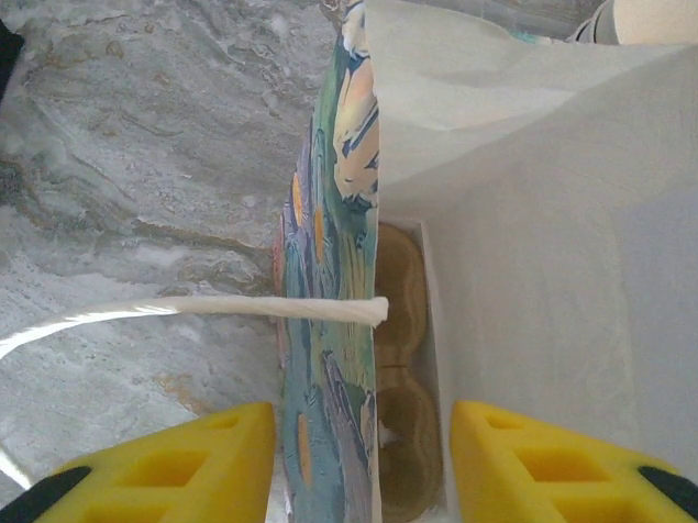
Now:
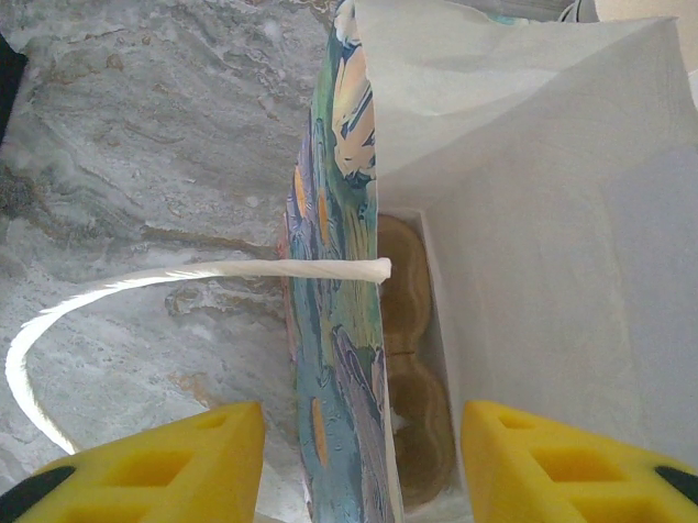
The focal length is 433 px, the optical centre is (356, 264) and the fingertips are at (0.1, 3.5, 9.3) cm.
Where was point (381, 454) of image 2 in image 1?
[365, 495]
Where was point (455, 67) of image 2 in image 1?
[468, 82]
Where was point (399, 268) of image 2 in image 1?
[395, 280]
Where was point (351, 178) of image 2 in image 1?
[350, 202]
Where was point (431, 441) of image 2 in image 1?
[419, 458]
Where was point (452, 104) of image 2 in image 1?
[462, 120]
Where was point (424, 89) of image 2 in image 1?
[434, 103]
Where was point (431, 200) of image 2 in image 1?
[433, 212]
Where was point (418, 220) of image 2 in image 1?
[418, 230]
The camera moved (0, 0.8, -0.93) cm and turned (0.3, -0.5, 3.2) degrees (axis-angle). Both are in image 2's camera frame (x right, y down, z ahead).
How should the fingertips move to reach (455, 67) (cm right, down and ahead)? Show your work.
Same point in image 1: (468, 82)
Lens distortion: small
With the camera's turn undone = (468, 82) rotated by (-0.3, 0.5, -3.2) degrees = (462, 78)
Parallax in y = 78 - 67 = 11 px
Pixels from centre = 78 - 264 = -186 px
Depth = (focal length * move down - pixels from centre * move ahead) / parallax = (433 * 0.8 - (-186) * (-0.93)) / 11 = (346.4 - 172.98) / 11 = 173.42 / 11 = 15.8 cm
Right of the camera = (x - centre x) * depth / focal length = (455 - 356) * 15.8 / 433 = 3.6 cm
Down from the camera = (y - centre y) * depth / focal length = (67 - 264) * 15.8 / 433 = -7.2 cm
Offset = (right, down, depth) - fingertips = (3.6, -7.2, 15.8) - (0.1, 3.5, 9.3) = (3.5, -10.7, 6.5) cm
Between the fingers? no
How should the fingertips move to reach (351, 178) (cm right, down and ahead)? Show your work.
Same point in image 1: (350, 202)
Lens distortion: small
With the camera's turn undone = (350, 202) rotated by (-0.3, 0.5, -3.2) degrees = (350, 205)
Parallax in y = 205 - 178 = 27 px
Pixels from centre = 205 - 264 = -59 px
Depth = (focal length * move down - pixels from centre * move ahead) / parallax = (433 * 0.8 - (-59) * (-0.93)) / 27 = (346.4 - 54.87) / 27 = 291.53 / 27 = 10.8 cm
Right of the camera = (x - centre x) * depth / focal length = (351 - 356) * 10.8 / 433 = -0.1 cm
Down from the camera = (y - centre y) * depth / focal length = (178 - 264) * 10.8 / 433 = -2.1 cm
Offset = (right, down, depth) - fingertips = (-0.1, -2.1, 10.8) - (0.1, 3.5, 9.3) = (-0.2, -5.6, 1.5) cm
Between the fingers? no
